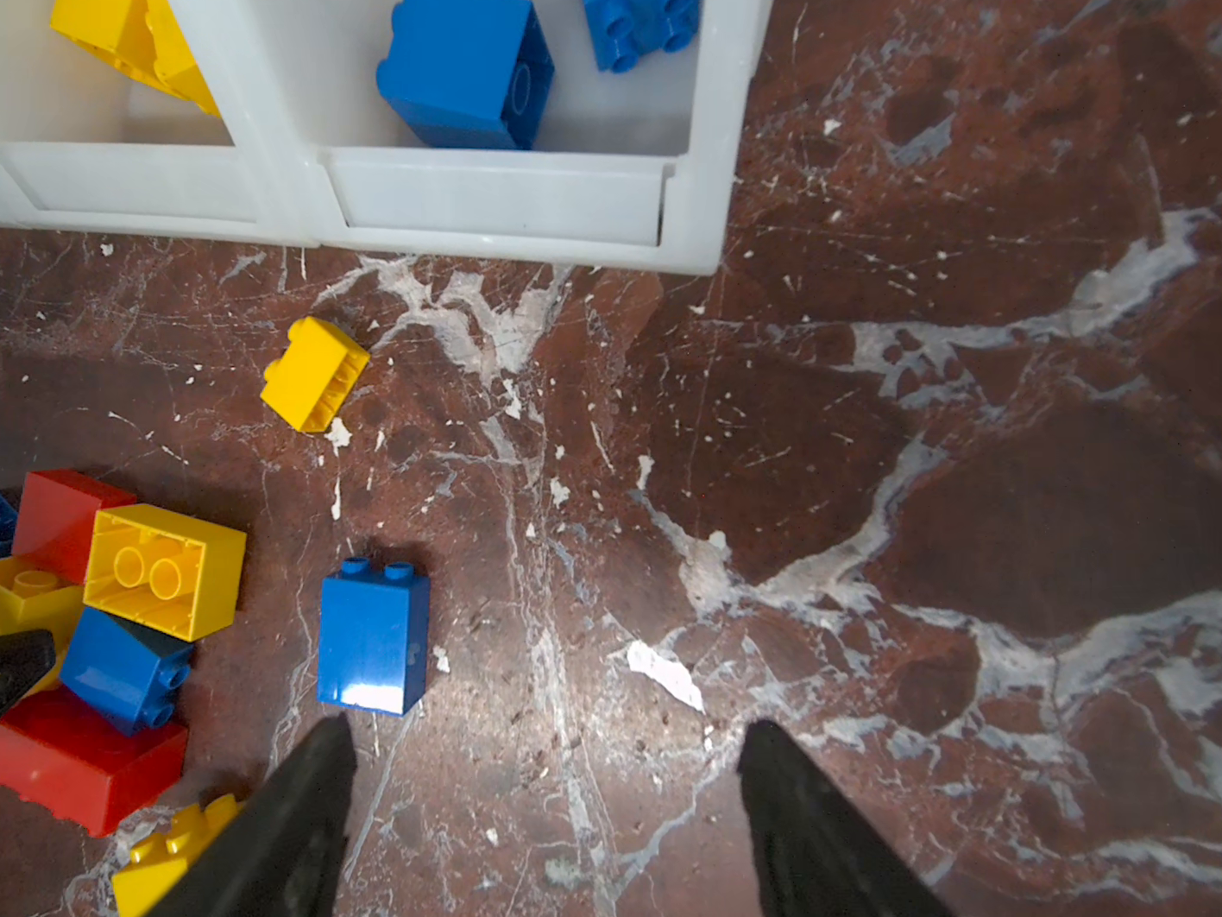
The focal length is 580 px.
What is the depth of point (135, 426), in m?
0.233
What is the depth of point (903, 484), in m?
0.165
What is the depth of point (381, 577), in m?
0.193
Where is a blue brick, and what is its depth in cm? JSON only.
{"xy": [125, 669], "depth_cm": 21.3}
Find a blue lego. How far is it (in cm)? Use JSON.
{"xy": [465, 75], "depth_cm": 16.1}
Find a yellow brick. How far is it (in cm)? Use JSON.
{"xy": [315, 374], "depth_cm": 19.4}
